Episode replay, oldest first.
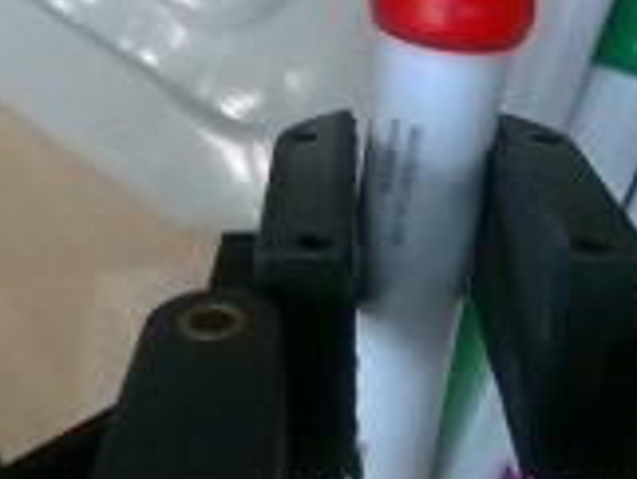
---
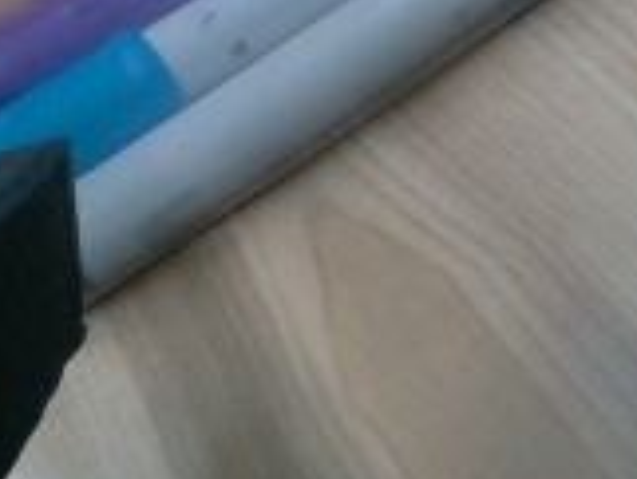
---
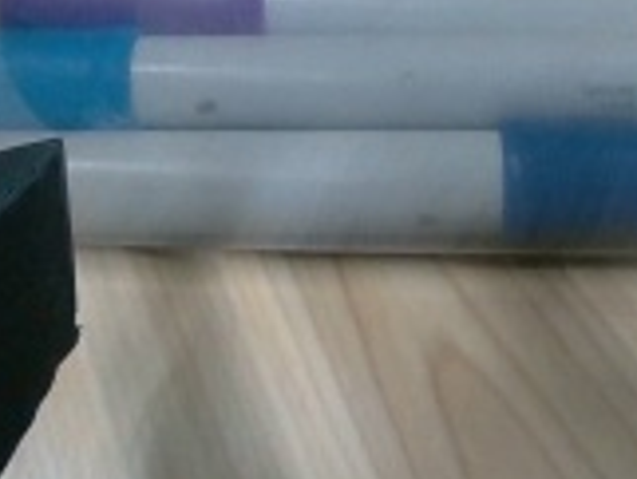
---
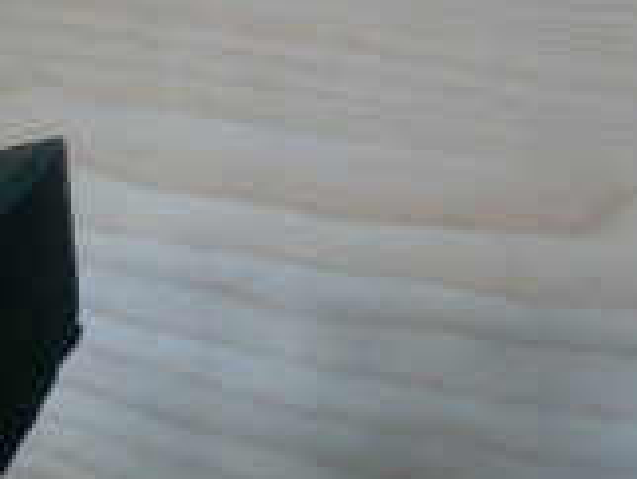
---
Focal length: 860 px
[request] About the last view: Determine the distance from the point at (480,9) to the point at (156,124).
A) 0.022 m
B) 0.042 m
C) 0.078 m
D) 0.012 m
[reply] C
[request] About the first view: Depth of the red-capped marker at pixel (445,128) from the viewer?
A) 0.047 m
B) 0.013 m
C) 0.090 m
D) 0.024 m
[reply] C
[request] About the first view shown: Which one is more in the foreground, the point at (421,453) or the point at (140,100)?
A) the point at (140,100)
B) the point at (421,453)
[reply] B
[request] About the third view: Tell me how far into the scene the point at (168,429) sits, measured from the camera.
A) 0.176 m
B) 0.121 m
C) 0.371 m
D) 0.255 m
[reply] B
